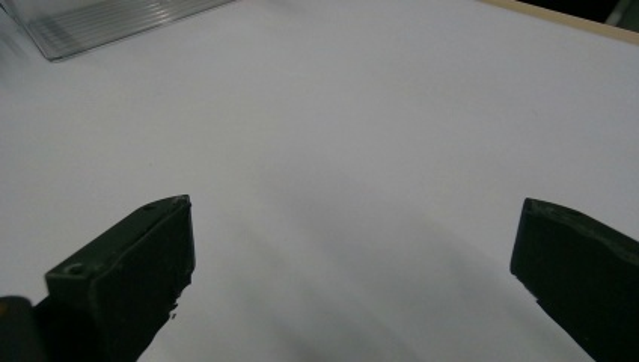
<question>Camera-to-point column 537, row 127 range?
[A] 66.8 centimeters
[B] 37.7 centimeters
[C] 118.4 centimeters
[D] 21.2 centimeters</question>
<answer>[D] 21.2 centimeters</answer>
<question>distance from camera to point column 98, row 199?
[A] 36.0 centimeters
[B] 17.8 centimeters</question>
<answer>[B] 17.8 centimeters</answer>
<question>Point column 400, row 328 — depth?
[A] 50.5 centimeters
[B] 32.3 centimeters
[C] 20.7 centimeters
[D] 13.2 centimeters</question>
<answer>[D] 13.2 centimeters</answer>
<question>How far is point column 317, row 26 from where the picture was taken?
[A] 17.4 centimeters
[B] 56.8 centimeters
[C] 31.4 centimeters</question>
<answer>[C] 31.4 centimeters</answer>
<question>Please determine how far apart point column 400, row 328 and point column 317, row 26 are.
[A] 7.9 centimeters
[B] 14.9 centimeters
[C] 27.9 centimeters
[D] 52.2 centimeters</question>
<answer>[C] 27.9 centimeters</answer>
